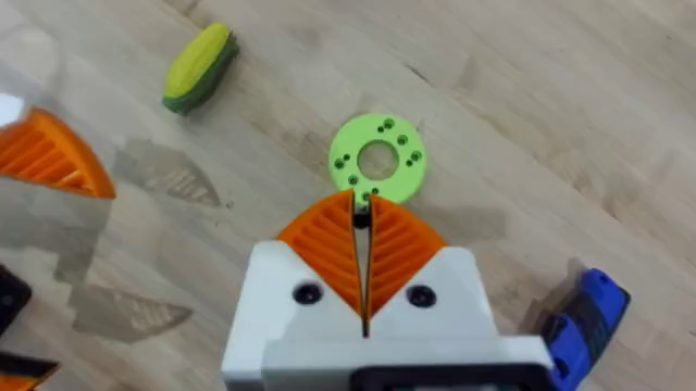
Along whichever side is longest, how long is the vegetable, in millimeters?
87 millimeters
